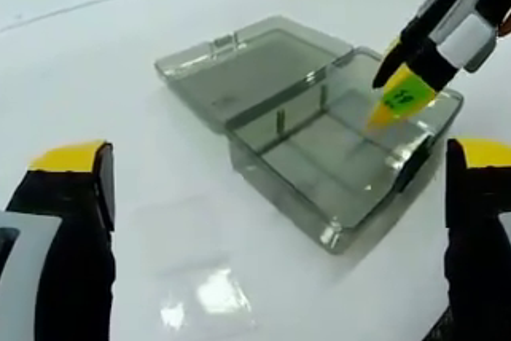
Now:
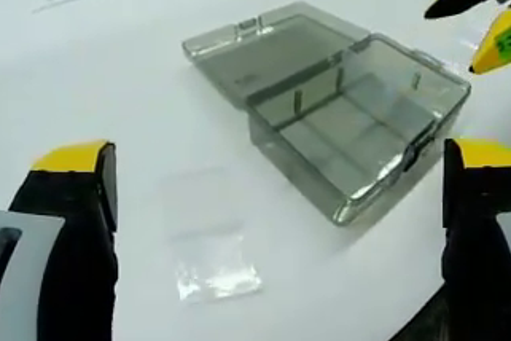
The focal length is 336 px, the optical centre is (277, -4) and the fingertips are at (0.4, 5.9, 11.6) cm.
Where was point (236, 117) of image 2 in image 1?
[215, 142]
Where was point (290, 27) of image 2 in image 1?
[267, 43]
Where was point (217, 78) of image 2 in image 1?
[192, 100]
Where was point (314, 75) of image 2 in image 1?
[297, 94]
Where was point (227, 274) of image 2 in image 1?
[219, 310]
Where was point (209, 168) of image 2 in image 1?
[189, 197]
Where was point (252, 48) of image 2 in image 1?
[228, 66]
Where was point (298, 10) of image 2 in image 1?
[275, 24]
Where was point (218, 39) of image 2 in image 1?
[193, 57]
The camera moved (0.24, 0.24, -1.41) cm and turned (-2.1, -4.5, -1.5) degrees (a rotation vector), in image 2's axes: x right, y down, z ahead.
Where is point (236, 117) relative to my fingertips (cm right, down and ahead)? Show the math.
In image 1: (215, 142)
Lens distortion: too large to triangulate
Estimated depth ≈ 23.1 cm
Right of the camera ≈ -3.0 cm
Down from the camera ≈ 8.7 cm
From the fingertips = (right, down, depth) - fingertips = (-3.0, 8.7, 23.1) - (0.4, 5.9, 11.6) = (-3.4, 2.8, 11.5) cm
Between the fingers? no
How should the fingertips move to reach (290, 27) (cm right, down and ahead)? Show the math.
In image 1: (267, 43)
Lens distortion: small
With the camera's turn undone = (267, 43) rotated by (2.1, 4.5, 1.5) degrees = (292, 31)
Disparity in y = 31 - 27 = 4 px, too small to triangulate
Estimated depth ≈ 30.8 cm
Right of the camera = (x - centre x) · depth / focal length = (290 - 277) · 30.8 / 336 = 1.2 cm
Down from the camera = (y - centre y) · depth / focal length = (27 - (-4)) · 30.8 / 336 = 2.8 cm
From the fingertips = (right, down, depth) - fingertips = (1.2, 2.8, 30.8) - (0.4, 5.9, 11.6) = (0.8, -3.1, 19.2) cm
Between the fingers? no
